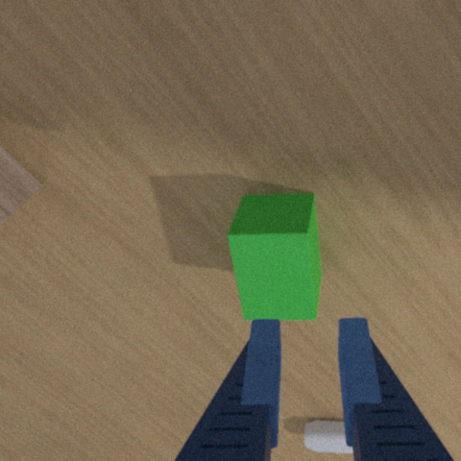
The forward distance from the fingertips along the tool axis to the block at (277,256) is 6cm.
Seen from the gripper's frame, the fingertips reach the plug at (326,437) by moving 1cm right, 15cm down and 10cm forward.
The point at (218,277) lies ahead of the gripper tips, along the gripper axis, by 10cm.
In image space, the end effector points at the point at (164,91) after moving up.
